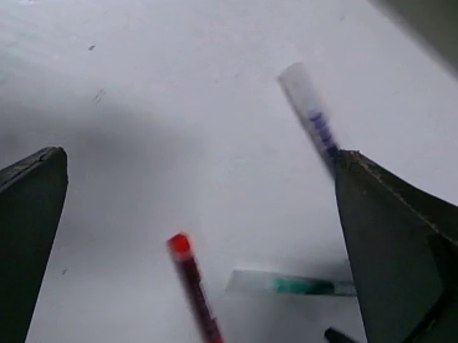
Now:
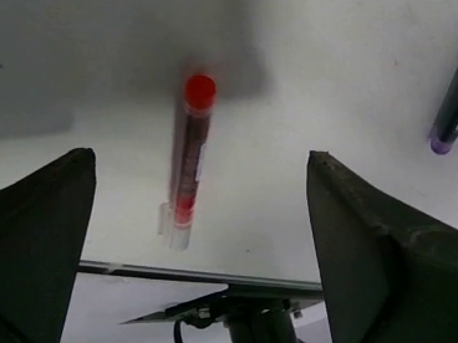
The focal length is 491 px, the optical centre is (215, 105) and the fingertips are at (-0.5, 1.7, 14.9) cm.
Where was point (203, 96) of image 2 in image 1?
[182, 243]
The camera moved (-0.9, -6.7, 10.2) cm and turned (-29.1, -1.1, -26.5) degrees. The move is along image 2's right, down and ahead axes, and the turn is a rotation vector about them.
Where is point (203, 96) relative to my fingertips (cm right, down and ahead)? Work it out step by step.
Match in image 1: (182, 243)
Lens distortion: small
Corrected for the turn = (182, 243) rotated by (29.1, 1.1, 26.5) degrees = (191, -30)
Shift in y = -30 − 96 = -126 px
Pixels from centre = -30 − 105 = -135 px
Depth = (focal length × move down − pixels from centre × move ahead) ÷ shift = (491 × (-6.7) − (-135) × 10.2) ÷ (-126) = (-3289.7 − (-1377)) ÷ (-126) = -1912.7 ÷ (-126) = 15.2 cm
Right of the camera = (x − centre x) × depth ÷ focal length = (203 − 215) × 15.2 ÷ 491 = -0.4 cm
Down from the camera = (y − centre y) × depth ÷ focal length = (96 − 105) × 15.2 ÷ 491 = -0.3 cm
Offset = (right, down, depth) − fingertips = (-0.4, -0.3, 15.2) − (-0.5, 1.7, 14.9) = (0.1, -2.0, 0.3) cm
Would closing now pinch that exact spot? no
